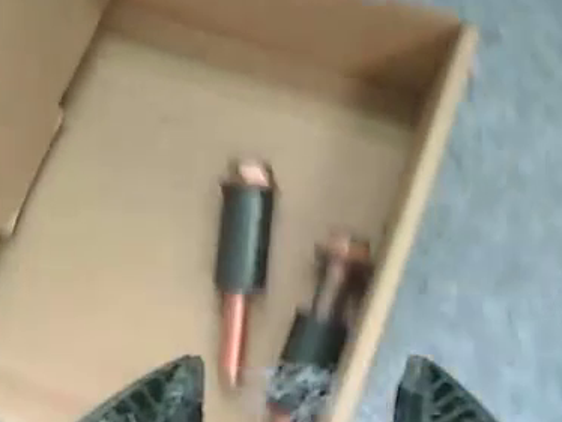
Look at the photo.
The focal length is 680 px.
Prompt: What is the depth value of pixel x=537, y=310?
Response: approx. 22.7 centimeters

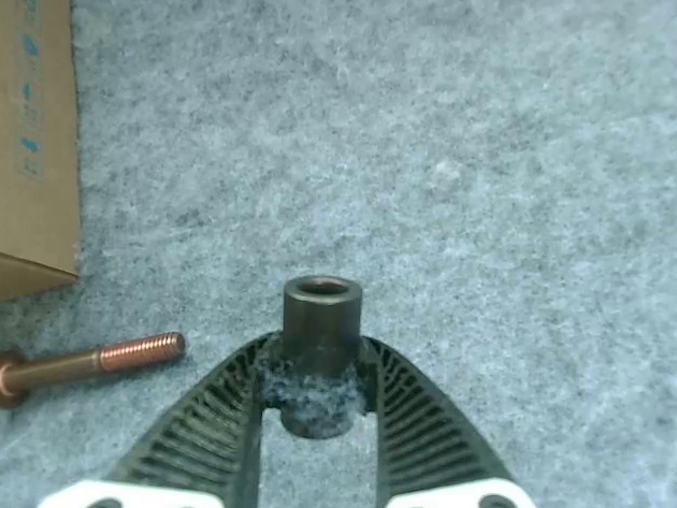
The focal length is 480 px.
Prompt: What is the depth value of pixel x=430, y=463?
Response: approx. 8.3 centimeters

